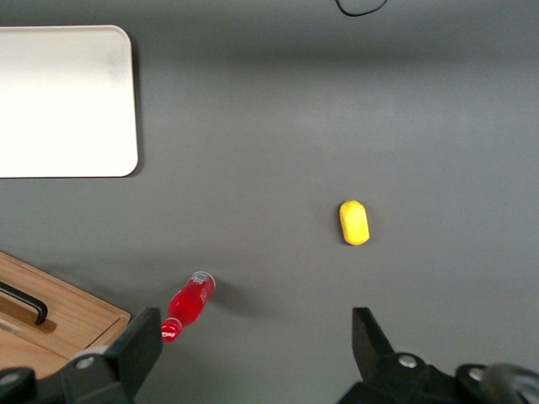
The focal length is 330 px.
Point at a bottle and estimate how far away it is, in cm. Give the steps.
Location: (189, 303)
Edge pixels: (173, 296), (197, 317)
Span in pixels = √((197 - 173)² + (317 - 296)²) = 32 px
True span ≈ 5.3 cm
Depth = focal length × true span / span in pixels = 330 × 5.3 / 32 = 54.7 cm
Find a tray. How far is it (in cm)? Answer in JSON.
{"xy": [63, 100], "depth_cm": 59.2}
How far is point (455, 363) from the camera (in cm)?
64.6
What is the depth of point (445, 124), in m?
0.583
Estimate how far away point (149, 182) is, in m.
0.610
